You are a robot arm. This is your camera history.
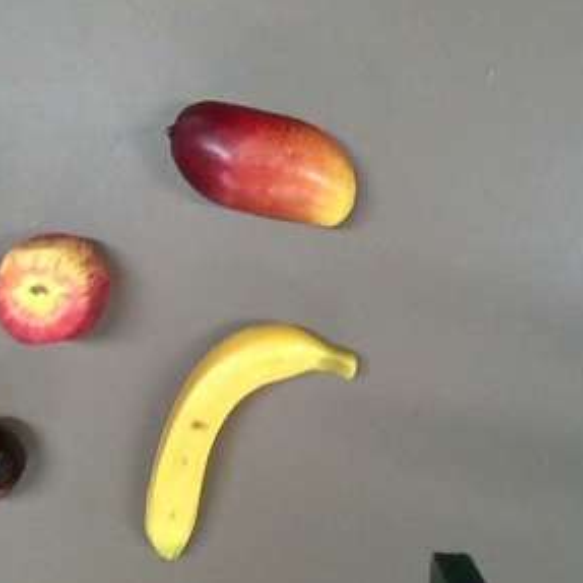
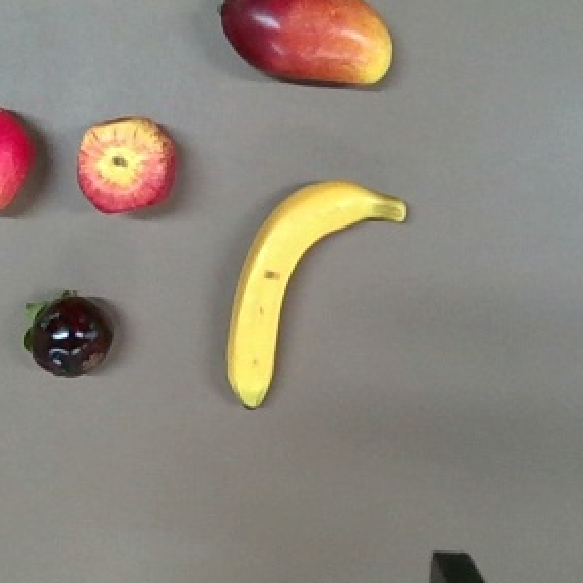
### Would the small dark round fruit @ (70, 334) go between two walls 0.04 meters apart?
no

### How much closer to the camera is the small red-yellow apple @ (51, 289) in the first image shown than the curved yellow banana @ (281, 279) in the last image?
0.086 meters

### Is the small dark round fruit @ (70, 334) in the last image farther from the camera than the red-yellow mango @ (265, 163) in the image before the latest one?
yes

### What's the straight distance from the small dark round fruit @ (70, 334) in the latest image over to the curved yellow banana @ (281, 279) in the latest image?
0.158 meters

